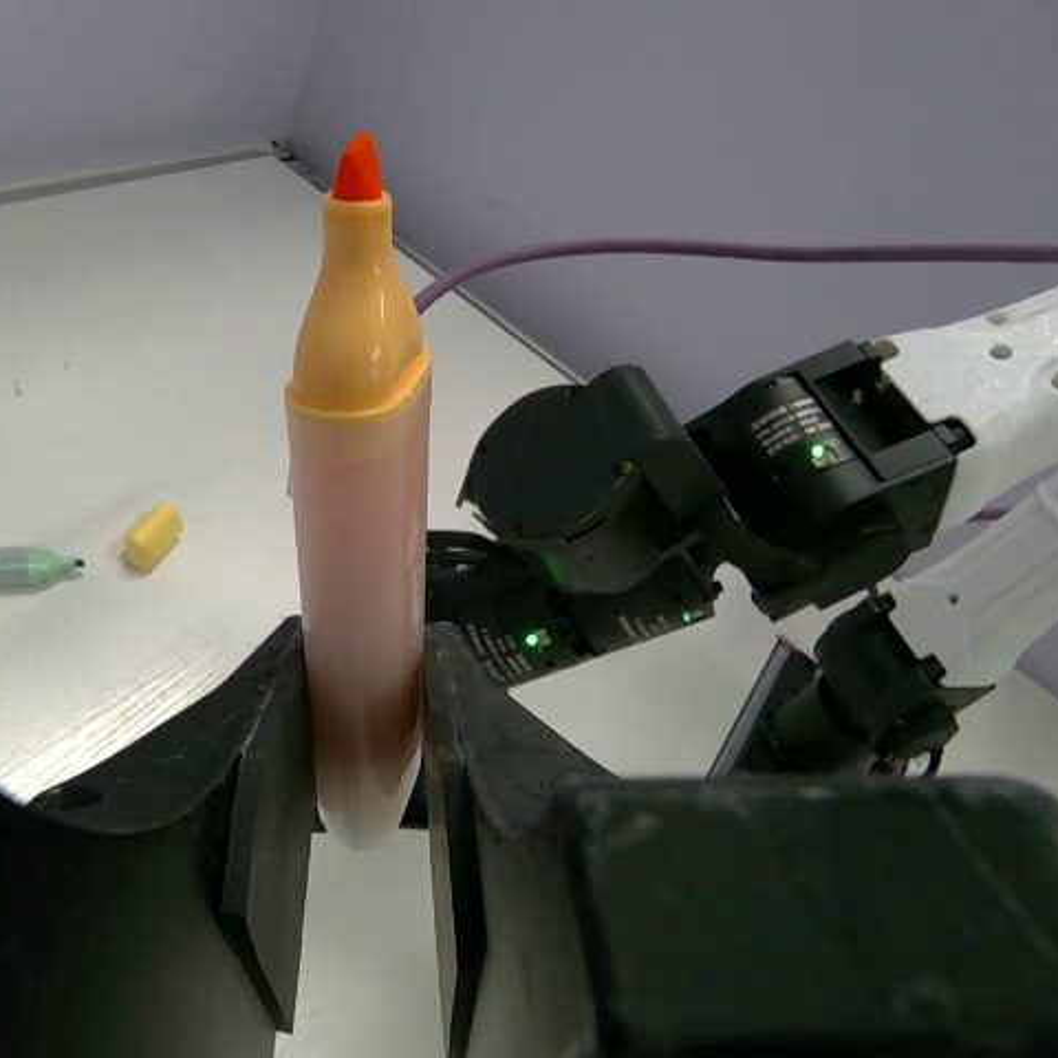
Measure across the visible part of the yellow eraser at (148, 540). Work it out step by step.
Physical size ≈ 4.8 cm
Edge pixels: (124, 565), (180, 509)
Size in pixels = sqrt((180 - 124)^2 + (565 - 509)^2) = 79 px
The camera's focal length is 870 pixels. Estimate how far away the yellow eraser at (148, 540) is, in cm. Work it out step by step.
Depth = focal length * physical size / size in pixels = 870 * 4.8 / 79 = 52.9 cm
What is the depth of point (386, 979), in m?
0.413
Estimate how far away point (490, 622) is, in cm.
34.8
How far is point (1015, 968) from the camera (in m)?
0.030
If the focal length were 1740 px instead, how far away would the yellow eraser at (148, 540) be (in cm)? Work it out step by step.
Depth = focal length * physical size / size in pixels = 1740 * 4.8 / 79 = 105.7 cm
